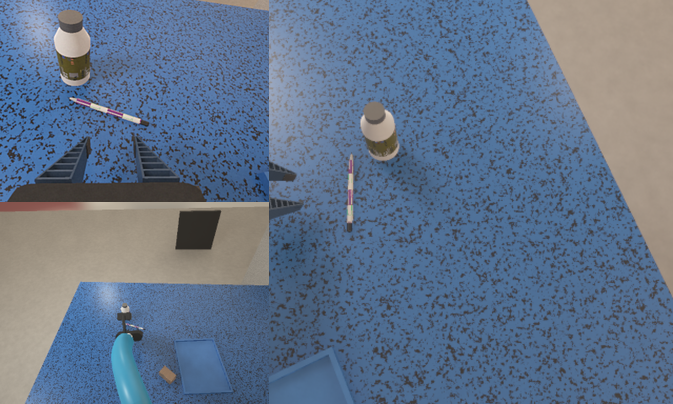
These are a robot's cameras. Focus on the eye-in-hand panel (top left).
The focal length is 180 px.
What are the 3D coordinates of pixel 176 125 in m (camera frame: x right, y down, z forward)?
(0.065, 0.038, 0.290)

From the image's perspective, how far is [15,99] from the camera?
0.251 metres

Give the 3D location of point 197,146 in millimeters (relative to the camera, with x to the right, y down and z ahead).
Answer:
(93, 68, 279)

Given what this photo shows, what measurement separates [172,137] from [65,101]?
174 mm

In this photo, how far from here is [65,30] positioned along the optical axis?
8.08 inches

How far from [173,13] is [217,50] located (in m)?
0.154

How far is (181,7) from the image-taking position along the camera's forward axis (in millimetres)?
494

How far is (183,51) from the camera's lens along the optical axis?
392 mm

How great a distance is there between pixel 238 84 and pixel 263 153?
0.444ft

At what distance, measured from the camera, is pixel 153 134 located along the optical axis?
0.273 metres

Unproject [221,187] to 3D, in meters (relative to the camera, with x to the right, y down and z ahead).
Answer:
(0.115, 0.115, 0.256)

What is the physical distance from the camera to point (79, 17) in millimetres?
207

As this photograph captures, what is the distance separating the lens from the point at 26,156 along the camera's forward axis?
21.7 centimetres

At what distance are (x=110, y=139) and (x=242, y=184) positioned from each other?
0.192 m

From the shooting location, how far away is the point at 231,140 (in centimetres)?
29.9

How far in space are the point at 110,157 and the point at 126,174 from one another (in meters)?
0.030

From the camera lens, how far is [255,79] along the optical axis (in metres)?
0.391
